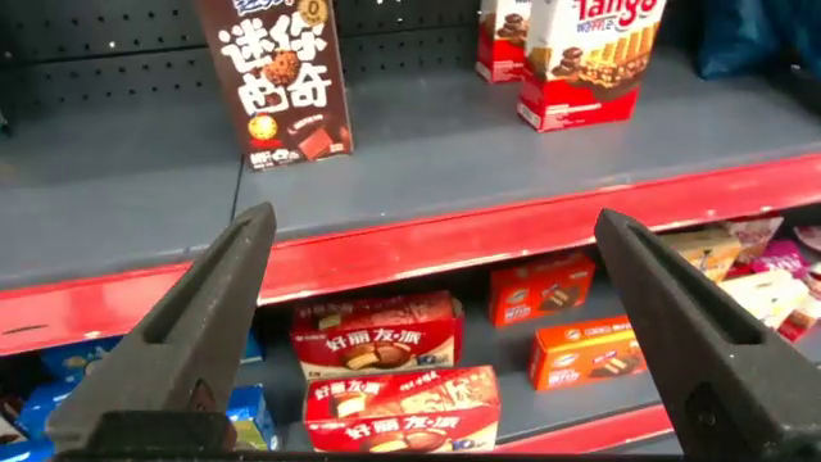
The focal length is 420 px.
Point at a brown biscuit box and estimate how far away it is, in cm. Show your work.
Position in the image: (272, 36)
Endpoints: (222, 86), (340, 66)
Span in pixels = sqrt((340 - 222)**2 + (86 - 66)**2) = 120 px
Real span ~ 8.4 cm
Distance from the camera = focal length * real span / span in pixels = 420 * 8.4 / 120 = 29.4 cm
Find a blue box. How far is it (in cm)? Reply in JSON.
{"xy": [249, 415], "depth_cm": 45.9}
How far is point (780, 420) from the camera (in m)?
0.06
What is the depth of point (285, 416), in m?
0.59
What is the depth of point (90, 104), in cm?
44.7
